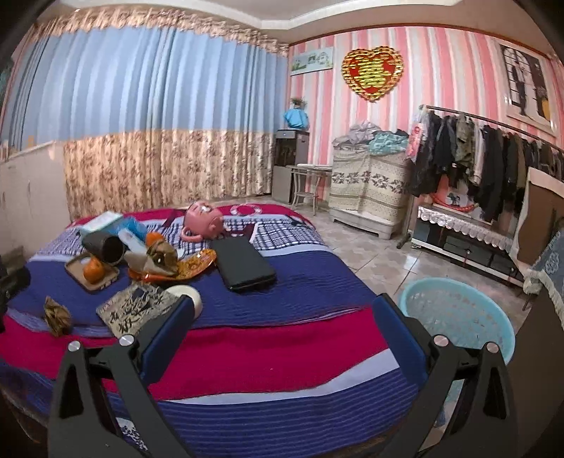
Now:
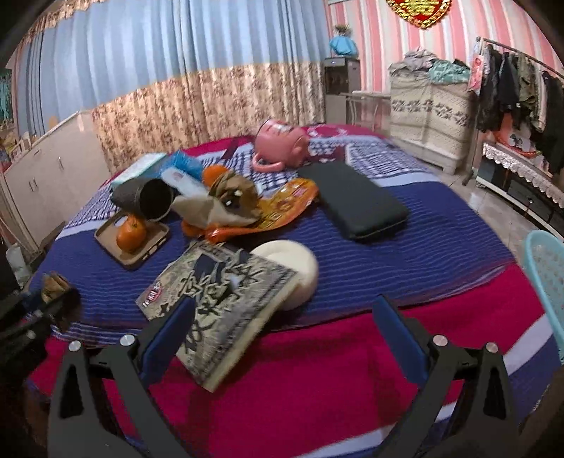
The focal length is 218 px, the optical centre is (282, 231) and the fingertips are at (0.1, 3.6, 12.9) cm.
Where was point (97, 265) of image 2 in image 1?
[67, 286]
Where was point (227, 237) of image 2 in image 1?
[153, 280]
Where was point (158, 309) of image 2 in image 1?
[109, 314]
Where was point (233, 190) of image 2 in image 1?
[162, 252]
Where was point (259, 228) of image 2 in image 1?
[174, 278]
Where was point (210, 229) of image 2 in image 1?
[144, 274]
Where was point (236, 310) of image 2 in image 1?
[150, 314]
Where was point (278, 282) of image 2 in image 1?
[173, 304]
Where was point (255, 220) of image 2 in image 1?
[173, 273]
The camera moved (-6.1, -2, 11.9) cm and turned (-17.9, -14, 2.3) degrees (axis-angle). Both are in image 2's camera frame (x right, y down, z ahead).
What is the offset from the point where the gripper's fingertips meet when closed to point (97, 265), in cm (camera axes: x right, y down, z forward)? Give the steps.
Match in image 1: (67, 286)
Lens distortion: too large to triangulate
Estimated depth ≈ 19.7 cm
Right of the camera ≈ -23.3 cm
Down from the camera ≈ 4.3 cm
From the fingertips = (right, down, depth) - fingertips = (-23.3, 4.3, 19.7) - (0.1, 3.6, 12.9) = (-23.4, 0.7, 6.8) cm
Between the fingers? no
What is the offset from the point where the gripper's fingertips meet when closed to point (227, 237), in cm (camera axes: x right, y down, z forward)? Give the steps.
Match in image 1: (153, 280)
Lens distortion: too large to triangulate
Estimated depth ≈ 18.2 cm
Right of the camera = (x - centre x) · depth / focal length = (227 - 282) · 18.2 / 218 = -4.6 cm
Down from the camera = (y - centre y) · depth / focal length = (237 - 231) · 18.2 / 218 = 0.5 cm
From the fingertips = (right, down, depth) - fingertips = (-4.6, 0.5, 18.2) - (0.1, 3.6, 12.9) = (-4.7, -3.1, 5.3) cm
Between the fingers? no
